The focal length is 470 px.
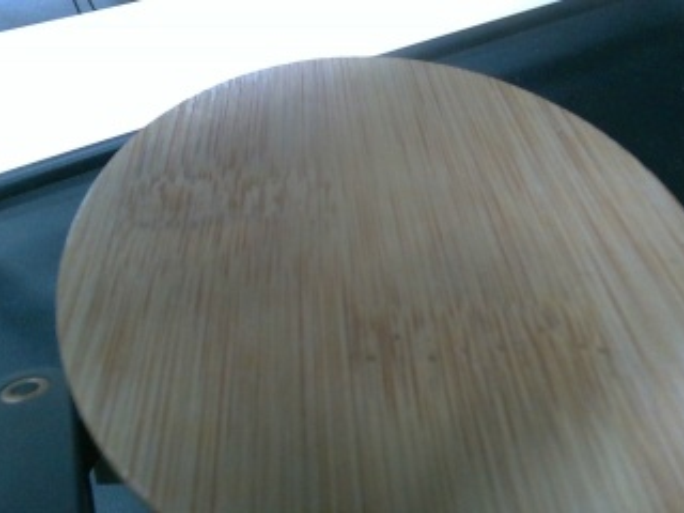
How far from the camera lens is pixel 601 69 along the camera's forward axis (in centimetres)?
23.0

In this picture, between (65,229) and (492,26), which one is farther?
(492,26)

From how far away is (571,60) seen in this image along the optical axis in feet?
0.763

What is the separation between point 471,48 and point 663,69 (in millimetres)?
91

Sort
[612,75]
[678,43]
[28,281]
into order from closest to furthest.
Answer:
[28,281], [612,75], [678,43]

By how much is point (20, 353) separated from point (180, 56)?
0.565 feet

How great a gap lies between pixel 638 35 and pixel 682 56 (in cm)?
2.4

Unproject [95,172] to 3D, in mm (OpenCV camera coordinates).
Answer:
(-92, -32, 166)

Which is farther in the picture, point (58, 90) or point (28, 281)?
point (58, 90)

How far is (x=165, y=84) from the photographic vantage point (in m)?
0.222

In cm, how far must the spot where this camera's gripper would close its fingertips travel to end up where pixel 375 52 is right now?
17.7

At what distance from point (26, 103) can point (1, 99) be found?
1.3 centimetres

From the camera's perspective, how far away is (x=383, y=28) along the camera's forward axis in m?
0.260

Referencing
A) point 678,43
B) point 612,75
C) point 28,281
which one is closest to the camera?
point 28,281

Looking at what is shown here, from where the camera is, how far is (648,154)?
0.645ft

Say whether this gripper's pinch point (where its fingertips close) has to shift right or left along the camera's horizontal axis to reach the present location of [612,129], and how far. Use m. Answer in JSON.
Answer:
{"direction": "right", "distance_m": 0.113}

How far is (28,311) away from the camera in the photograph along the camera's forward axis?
0.438 feet

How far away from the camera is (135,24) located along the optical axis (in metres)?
0.251

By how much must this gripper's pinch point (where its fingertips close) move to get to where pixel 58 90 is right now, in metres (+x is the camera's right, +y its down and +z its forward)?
(-0.139, -0.088, 0.100)

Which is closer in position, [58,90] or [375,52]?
[58,90]

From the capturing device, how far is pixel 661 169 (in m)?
0.191

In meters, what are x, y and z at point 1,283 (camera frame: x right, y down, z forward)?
(-0.107, 0.008, 0.138)

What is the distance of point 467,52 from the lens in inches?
9.16

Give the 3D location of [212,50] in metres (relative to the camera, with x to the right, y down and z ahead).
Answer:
(-0.069, -0.109, 0.241)

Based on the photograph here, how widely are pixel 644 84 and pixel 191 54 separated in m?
0.221

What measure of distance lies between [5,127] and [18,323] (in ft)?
0.385
